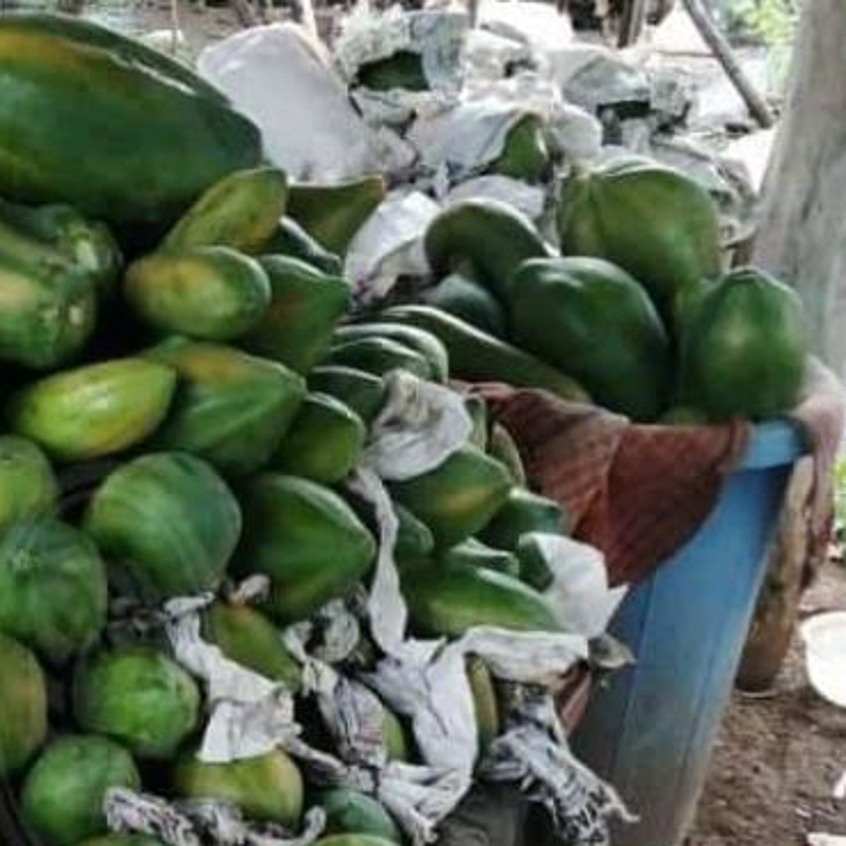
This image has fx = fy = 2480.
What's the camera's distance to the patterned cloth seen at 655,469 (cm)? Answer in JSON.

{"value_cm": 282.4}

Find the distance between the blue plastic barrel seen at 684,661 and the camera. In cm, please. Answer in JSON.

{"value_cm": 312.1}

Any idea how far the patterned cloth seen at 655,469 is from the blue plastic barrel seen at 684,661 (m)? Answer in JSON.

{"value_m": 0.386}

